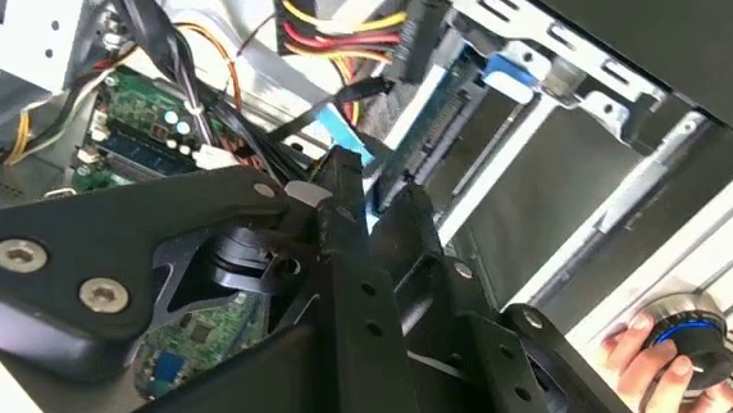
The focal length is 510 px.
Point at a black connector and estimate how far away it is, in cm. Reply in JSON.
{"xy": [424, 13], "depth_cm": 14.3}
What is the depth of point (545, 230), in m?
0.252
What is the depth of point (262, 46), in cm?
32.3
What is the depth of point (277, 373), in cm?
7.3
